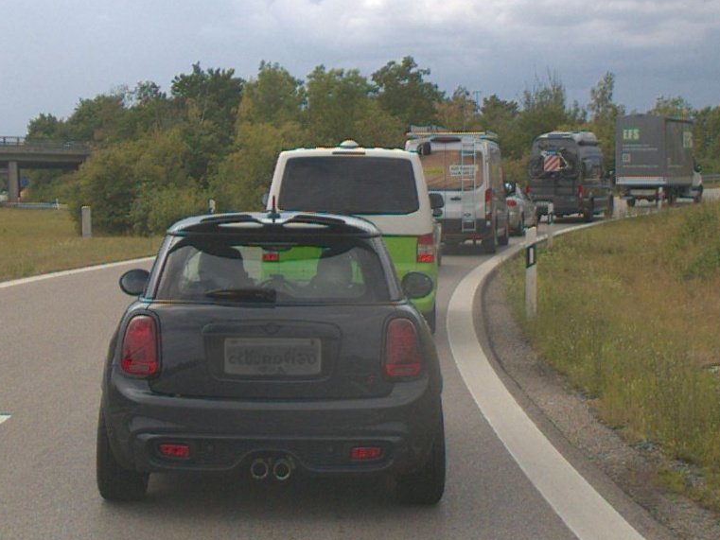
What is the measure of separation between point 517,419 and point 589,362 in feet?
9.17

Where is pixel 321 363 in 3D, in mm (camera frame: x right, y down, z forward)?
(-191, 429, 7364)

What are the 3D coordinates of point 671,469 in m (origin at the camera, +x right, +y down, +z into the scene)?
(1.82, 1.11, 9.19)

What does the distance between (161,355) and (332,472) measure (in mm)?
975

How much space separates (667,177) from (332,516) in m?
58.0

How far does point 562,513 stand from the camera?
760 cm

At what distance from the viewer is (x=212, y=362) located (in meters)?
7.26

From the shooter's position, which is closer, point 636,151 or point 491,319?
point 491,319

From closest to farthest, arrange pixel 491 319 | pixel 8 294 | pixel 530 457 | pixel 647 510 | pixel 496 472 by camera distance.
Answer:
pixel 647 510
pixel 496 472
pixel 530 457
pixel 491 319
pixel 8 294

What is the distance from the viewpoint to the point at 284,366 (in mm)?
7275

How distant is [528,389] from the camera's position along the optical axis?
12698 mm

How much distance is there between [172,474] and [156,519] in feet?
0.79

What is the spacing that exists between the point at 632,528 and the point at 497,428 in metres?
3.00

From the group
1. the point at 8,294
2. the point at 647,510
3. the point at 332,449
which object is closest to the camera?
the point at 332,449

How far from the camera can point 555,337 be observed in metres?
15.6

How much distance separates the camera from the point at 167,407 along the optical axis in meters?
7.20

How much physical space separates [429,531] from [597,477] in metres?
1.72

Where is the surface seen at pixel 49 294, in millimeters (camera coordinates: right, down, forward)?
(-4468, 339, 21805)

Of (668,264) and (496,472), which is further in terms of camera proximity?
(668,264)

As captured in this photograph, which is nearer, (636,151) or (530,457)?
(530,457)

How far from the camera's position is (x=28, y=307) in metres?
19.2

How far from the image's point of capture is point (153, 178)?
2660 inches

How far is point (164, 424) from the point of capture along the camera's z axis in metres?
7.19
